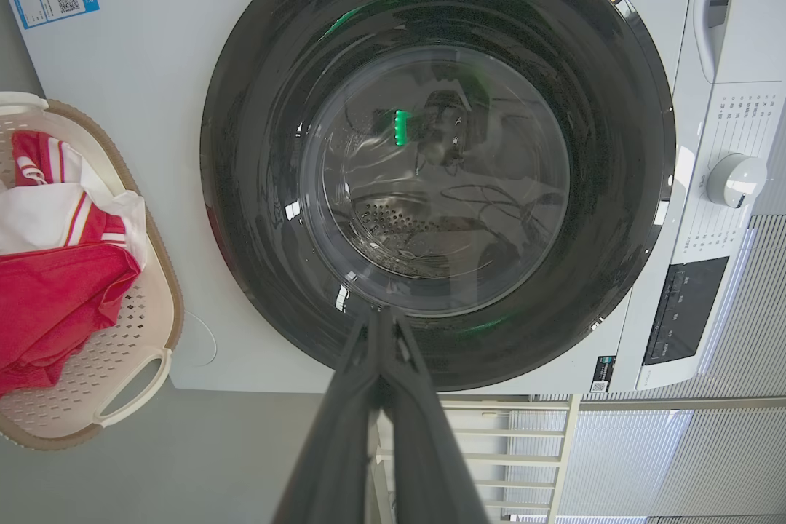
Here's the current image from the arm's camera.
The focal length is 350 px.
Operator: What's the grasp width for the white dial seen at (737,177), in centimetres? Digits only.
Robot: 4.5
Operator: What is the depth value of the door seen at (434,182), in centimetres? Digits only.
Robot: 38.9
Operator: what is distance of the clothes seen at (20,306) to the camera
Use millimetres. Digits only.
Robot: 298
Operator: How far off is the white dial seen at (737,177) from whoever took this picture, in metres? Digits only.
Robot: 0.311
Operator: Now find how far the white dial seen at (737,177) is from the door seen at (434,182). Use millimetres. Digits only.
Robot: 281
